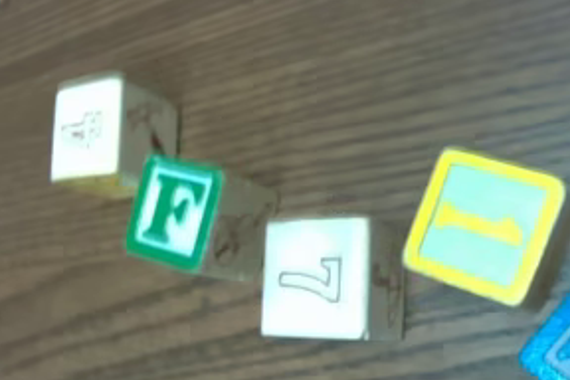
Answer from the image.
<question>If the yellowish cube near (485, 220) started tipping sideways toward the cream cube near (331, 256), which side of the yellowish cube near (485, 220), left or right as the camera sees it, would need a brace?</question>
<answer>Left.</answer>
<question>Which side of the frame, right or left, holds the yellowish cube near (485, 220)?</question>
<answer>Right.</answer>
